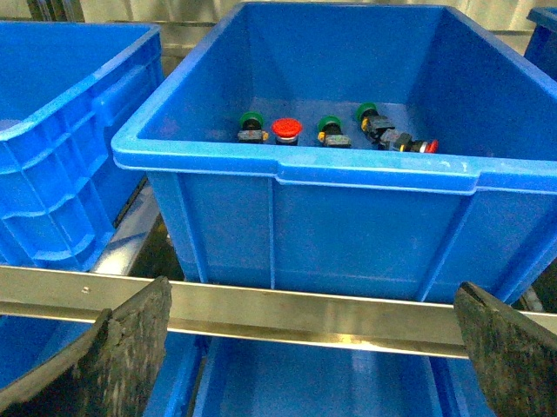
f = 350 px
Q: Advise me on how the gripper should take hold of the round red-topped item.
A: Lower the gripper from above with the jaws open, and close them gently around its sides without hitting the bin's walls.
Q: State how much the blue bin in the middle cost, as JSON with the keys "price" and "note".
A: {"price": null, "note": "The price can't be told from the photo."}
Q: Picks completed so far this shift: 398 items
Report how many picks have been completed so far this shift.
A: So far this shift, 398 items have been picked.
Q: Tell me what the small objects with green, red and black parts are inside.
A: A blue plastic bin
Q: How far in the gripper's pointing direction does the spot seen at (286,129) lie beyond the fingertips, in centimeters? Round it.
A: 43
